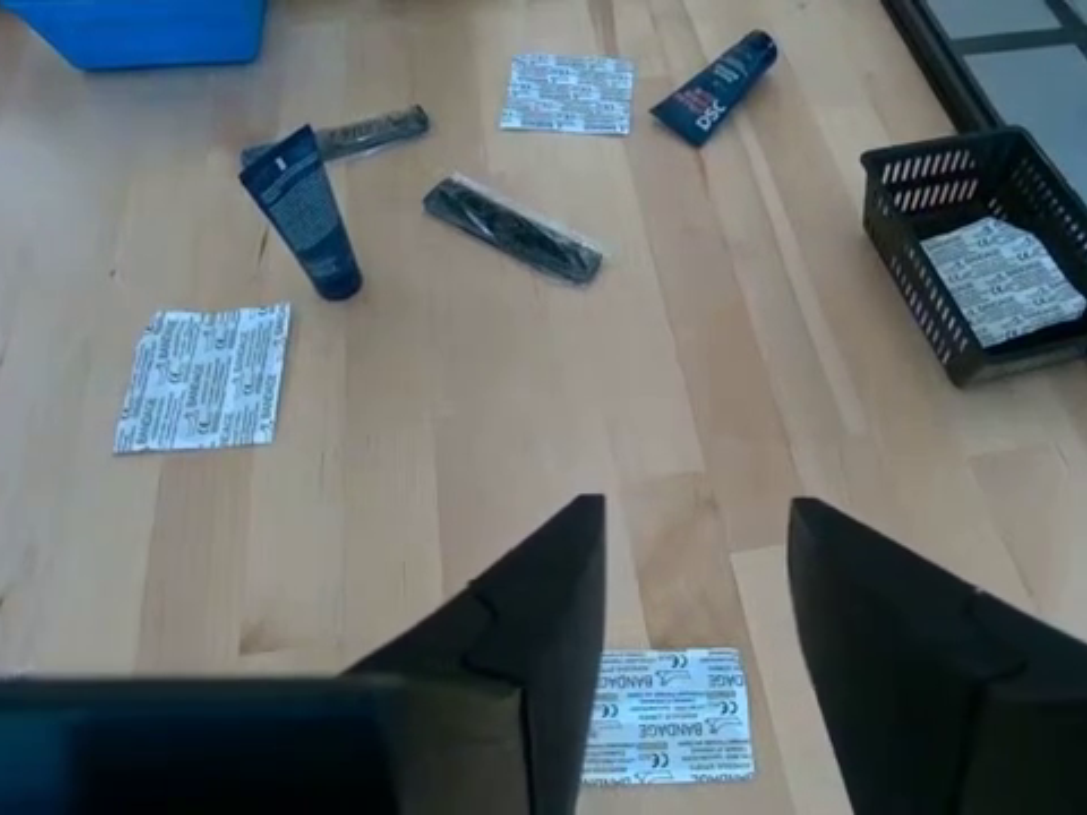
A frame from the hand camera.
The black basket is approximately 0.116 meters in width.
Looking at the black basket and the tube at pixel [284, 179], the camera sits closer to the tube.
